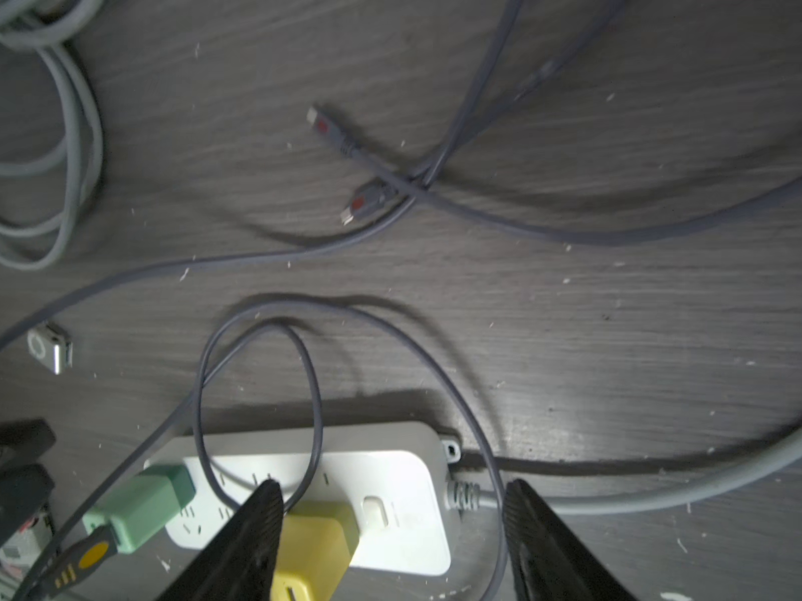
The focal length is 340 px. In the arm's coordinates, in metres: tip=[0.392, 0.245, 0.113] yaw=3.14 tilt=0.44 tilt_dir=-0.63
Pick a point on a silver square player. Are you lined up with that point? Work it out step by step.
Silver square player: at (49, 346)
Going straight down, the gripper lands at: (463, 366)
Gap right in the picture ~ -0.348 m
Gap up in the picture ~ -0.026 m, ignoring height (the point only appears above the landing spot because of the viewpoint)
Picture right, in the arm's axes = (cos(yaw), sin(yaw)) = (cos(3.14), sin(3.14)) = (-1.000, 0.002)
Picture up, in the arm's axes = (-sin(yaw), cos(yaw)) = (-0.002, -1.000)
Move = gap right * picture right + gap up * picture up = -0.348 * (-1.000, 0.002) + (-0.026) * (-0.002, -1.000) = (0.348, 0.025) m
Goal = tip + move = (0.392, 0.245) + (0.348, 0.025) = (0.740, 0.270) m
Distance to move = sqrt(0.348**2 + 0.025**2) = 0.349 m
Lined up (within 0.02 m)? 0.349 >= 0.02, so no
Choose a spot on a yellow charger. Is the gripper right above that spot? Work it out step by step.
Yellow charger: at (315, 547)
Going straight down, the gripper lands at: (463, 366)
Gap right in the picture ~ -0.063 m
Gap up in the picture ~ -0.080 m
Picture right, in the arm's axes = (cos(yaw), sin(yaw)) = (cos(3.14), sin(3.14)) = (-1.000, 0.002)
Picture up, in the arm's axes = (-sin(yaw), cos(yaw)) = (-0.002, -1.000)
Move = gap right * picture right + gap up * picture up = -0.063 * (-1.000, 0.002) + (-0.080) * (-0.002, -1.000) = (0.063, 0.080) m
Goal = tip + move = (0.392, 0.245) + (0.063, 0.080) = (0.455, 0.325) m
Distance to move = sqrt(0.063**2 + 0.080**2) = 0.102 m
Lined up (within 0.02 m)? 0.102 >= 0.02, so no
